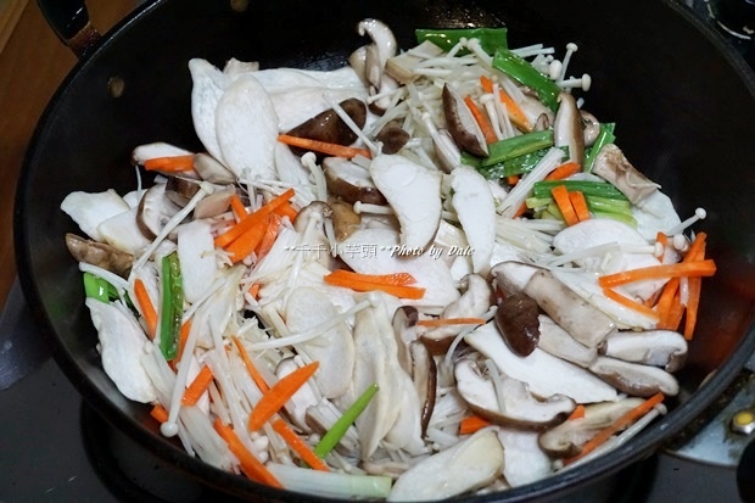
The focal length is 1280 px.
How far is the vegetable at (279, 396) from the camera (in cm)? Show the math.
Edge pixels: (248, 429), (318, 362)
Actual span ≈ 4.3 cm
Apparent span = √((318 - 248)² + (429 - 362)²) = 97 px
Distance from the camera = focal length · actual span / apparent span = 1280 · 4.3 / 97 = 56.7 cm
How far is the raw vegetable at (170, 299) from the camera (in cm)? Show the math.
Edge pixels: (172, 251), (170, 361)
Actual span ≈ 5.2 cm
Apparent span = √((172 - 170)² + (361 - 251)²) = 110 px
Distance from the camera = focal length · actual span / apparent span = 1280 · 5.2 / 110 = 60.5 cm
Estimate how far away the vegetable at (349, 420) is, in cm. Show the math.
Edge pixels: (376, 384), (317, 456)
Actual span ≈ 4.0 cm
Apparent span = √((376 - 317)² + (456 - 384)²) = 93 px
Distance from the camera = focal length · actual span / apparent span = 1280 · 4.0 / 93 = 55.1 cm
